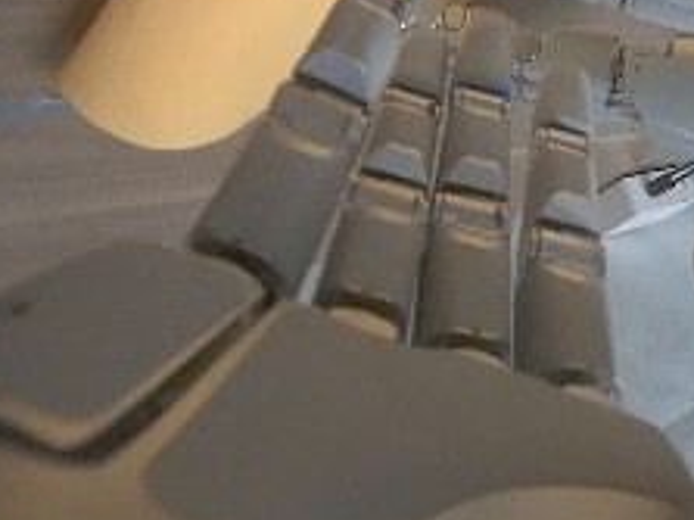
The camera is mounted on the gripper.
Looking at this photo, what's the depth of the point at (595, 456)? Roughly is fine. 3 in
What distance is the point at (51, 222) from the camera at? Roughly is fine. 15 in
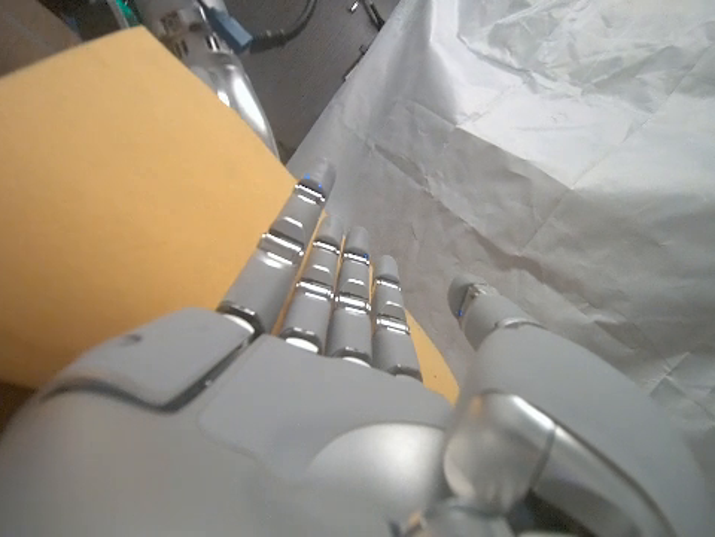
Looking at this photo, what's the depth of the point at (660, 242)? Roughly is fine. 16 in
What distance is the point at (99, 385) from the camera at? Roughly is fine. 2 in
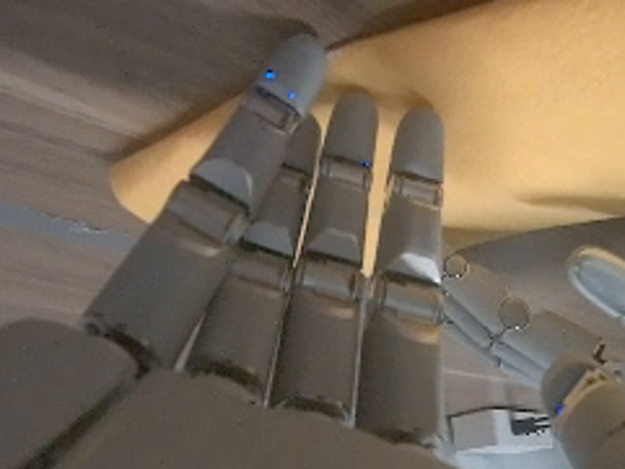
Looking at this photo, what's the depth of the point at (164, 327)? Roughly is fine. 4 in
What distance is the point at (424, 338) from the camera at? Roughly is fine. 4 in
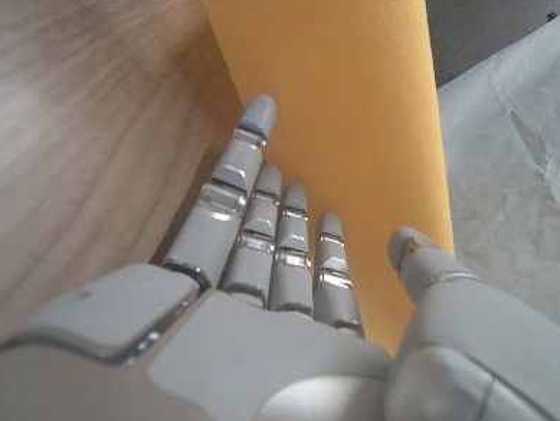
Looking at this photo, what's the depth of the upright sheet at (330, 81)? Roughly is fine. 6 in
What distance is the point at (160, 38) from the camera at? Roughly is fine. 7 in
